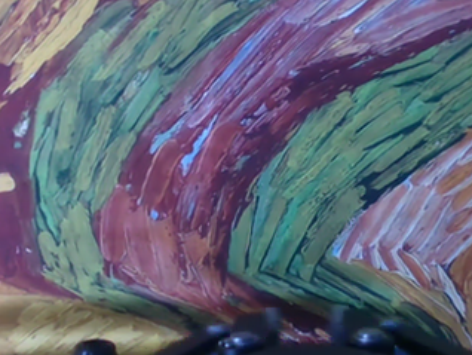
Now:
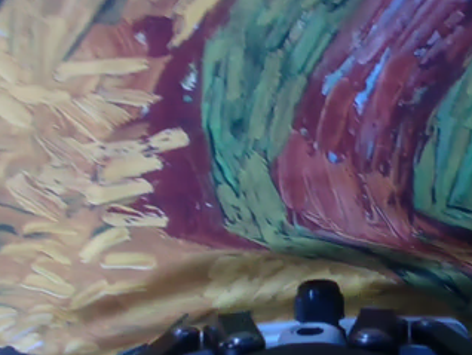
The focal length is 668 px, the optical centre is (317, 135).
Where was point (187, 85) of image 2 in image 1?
[19, 132]
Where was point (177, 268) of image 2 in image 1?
out of view
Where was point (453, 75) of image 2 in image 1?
[275, 146]
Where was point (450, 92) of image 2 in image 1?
[271, 163]
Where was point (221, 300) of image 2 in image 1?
[24, 346]
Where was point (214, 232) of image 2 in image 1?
[31, 277]
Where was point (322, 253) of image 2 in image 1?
[131, 308]
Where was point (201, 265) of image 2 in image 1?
[13, 308]
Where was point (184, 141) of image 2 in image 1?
[10, 186]
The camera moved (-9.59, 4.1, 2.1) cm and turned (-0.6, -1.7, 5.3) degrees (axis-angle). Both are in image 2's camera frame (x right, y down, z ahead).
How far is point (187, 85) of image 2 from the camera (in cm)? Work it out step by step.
Same point in image 1: (19, 132)
Lens distortion: small
With the camera's turn undone = (19, 132) rotated by (0.6, 1.7, -5.3) degrees = (43, 151)
Parallax in x = 43 - 187 = -144 px
Pixels from centre = 43 - 317 = -274 px
Depth = (focal length * move right - pixels from centre * move ahead) / parallax = (668 * (-9.59) - (-274) * 2.1) / (-144) = (-6406.12 - (-575.4)) / (-144) = -5830.72 / (-144) = 40.5 cm
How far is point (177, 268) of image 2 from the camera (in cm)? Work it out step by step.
Same point in image 1: out of view, so can't triangulate
Depth ≈ 40.9 cm
